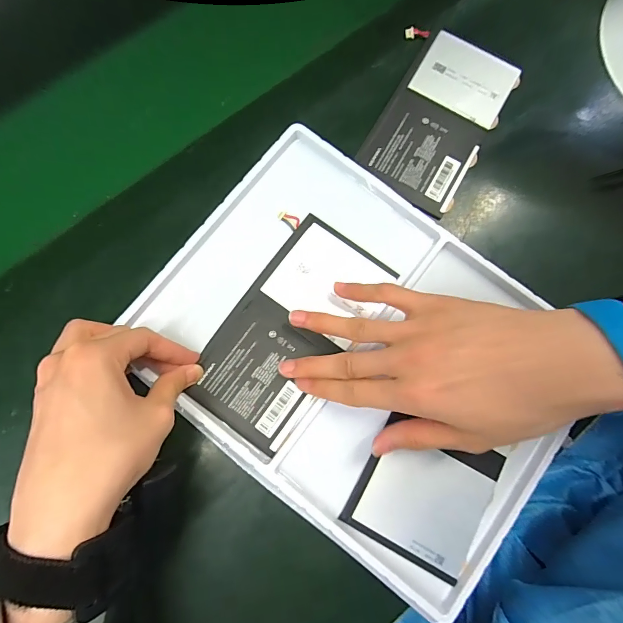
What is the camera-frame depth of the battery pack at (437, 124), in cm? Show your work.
Opposite edges: (478, 47), (395, 192)
Real size parallel to the image plane ≈ 14.9 cm
Size in pixels = √((478 - 395)² + (192 - 47)²) = 167 px
Focal length ≈ 370 px
Depth = focal length · real size / size in pixels = 370 · 14.9 / 167 = 33.0 cm
